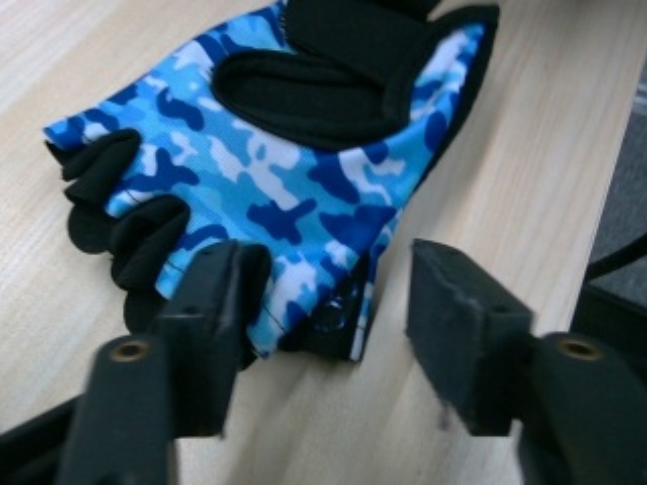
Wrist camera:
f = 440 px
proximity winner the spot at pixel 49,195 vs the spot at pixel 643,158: The spot at pixel 49,195.
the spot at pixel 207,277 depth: 7.8 cm.
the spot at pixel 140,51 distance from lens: 16.1 cm.
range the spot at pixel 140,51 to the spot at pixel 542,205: 14.9 cm.
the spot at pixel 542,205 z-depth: 13.2 cm.
